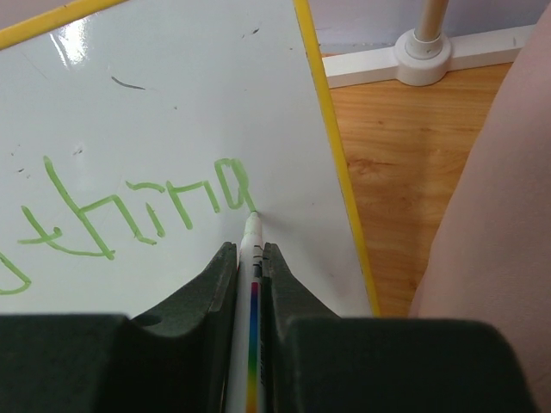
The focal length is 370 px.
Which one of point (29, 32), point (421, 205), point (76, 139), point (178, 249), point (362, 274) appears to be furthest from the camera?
point (421, 205)

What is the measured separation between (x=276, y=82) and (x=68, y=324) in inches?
5.46

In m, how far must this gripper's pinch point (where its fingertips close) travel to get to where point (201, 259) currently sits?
0.056

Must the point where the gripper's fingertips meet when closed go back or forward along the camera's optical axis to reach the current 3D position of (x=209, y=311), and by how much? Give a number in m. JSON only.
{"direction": "back", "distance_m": 0.069}

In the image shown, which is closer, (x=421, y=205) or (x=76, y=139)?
(x=76, y=139)

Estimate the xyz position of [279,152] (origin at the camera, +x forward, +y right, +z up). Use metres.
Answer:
(0.171, 0.002, 0.025)

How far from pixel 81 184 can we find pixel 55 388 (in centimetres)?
15.3

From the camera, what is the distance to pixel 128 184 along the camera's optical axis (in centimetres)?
16.8

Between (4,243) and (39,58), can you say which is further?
(4,243)

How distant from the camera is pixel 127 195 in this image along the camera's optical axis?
0.171m

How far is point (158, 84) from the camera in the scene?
0.487 feet

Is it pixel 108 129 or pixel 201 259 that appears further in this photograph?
pixel 201 259

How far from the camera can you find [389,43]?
43.3cm

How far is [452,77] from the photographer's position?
1.281 feet

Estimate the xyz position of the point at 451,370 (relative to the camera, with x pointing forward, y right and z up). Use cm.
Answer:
(3.2, 1.5, -1.4)

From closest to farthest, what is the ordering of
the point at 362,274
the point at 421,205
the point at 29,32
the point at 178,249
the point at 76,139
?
the point at 29,32
the point at 76,139
the point at 178,249
the point at 362,274
the point at 421,205

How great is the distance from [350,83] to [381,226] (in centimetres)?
16.7

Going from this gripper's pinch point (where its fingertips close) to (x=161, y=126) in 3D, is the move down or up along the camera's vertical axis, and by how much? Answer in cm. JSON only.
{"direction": "up", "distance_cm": 5.3}

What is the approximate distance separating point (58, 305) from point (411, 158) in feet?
1.036

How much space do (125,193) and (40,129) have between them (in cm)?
4.3

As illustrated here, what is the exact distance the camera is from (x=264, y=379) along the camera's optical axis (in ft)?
0.281

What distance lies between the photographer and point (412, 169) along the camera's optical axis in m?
0.358

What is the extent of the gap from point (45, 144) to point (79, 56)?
41 mm

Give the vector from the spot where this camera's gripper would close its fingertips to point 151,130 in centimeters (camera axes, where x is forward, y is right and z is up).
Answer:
(0.8, -4.4, 5.1)

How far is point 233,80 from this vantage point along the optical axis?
152 mm

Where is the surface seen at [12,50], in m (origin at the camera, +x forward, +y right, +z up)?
(0.135, -0.099, 0.059)

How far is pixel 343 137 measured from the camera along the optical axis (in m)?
0.384
